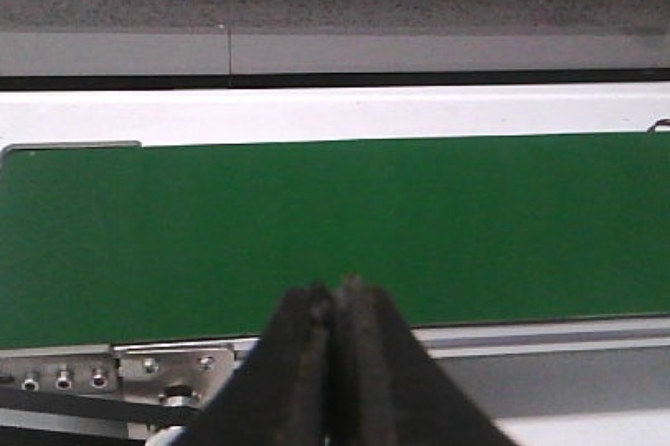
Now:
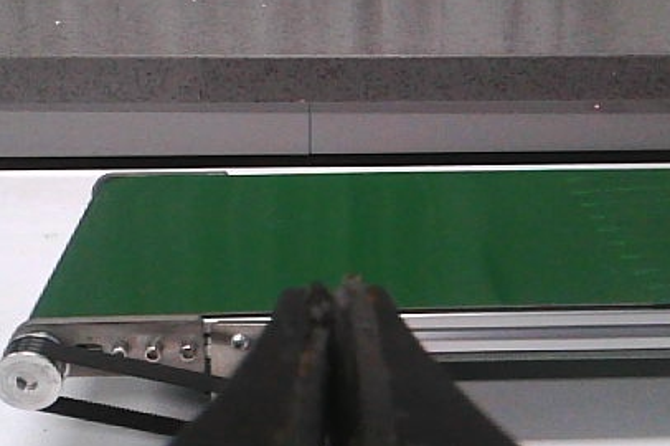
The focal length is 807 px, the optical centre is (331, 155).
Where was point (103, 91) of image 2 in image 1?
[5, 14]
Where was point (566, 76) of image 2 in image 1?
[493, 3]
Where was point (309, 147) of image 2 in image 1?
[229, 67]
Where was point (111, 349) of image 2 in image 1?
[22, 381]
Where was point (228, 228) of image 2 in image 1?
[141, 220]
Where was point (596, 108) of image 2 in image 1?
[521, 30]
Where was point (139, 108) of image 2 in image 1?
[46, 31]
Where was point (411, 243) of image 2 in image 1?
[324, 239]
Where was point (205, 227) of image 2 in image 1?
[117, 218]
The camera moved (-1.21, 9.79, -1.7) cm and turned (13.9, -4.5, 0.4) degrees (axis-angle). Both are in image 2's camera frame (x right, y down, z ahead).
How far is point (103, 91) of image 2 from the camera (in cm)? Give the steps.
In image 1: (5, 14)
Lens distortion: small
Corrected for the turn = (5, 14) rotated by (-13.9, 4.5, -0.4) degrees = (80, 214)
Parallax in y = 214 - 91 = 123 px
Pixels from centre = 214 - 155 = 59 px
Depth = (focal length * move down - pixels from centre * move ahead) / parallax = (807 * 9.79 - 59 * (-1.7)) / 123 = (7900.53 - (-100.3)) / 123 = 8000.83 / 123 = 65.0 cm
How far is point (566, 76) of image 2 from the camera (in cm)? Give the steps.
In image 1: (493, 3)
Lens distortion: small
Corrected for the turn = (493, 3) rotated by (-13.9, 4.5, -0.4) degrees = (557, 198)
Parallax in y = 198 - 76 = 122 px
Pixels from centre = 198 - 155 = 43 px
Depth = (focal length * move down - pixels from centre * move ahead) / parallax = (807 * 9.79 - 43 * (-1.7)) / 122 = (7900.53 - (-73.1)) / 122 = 7973.63 / 122 = 65.4 cm
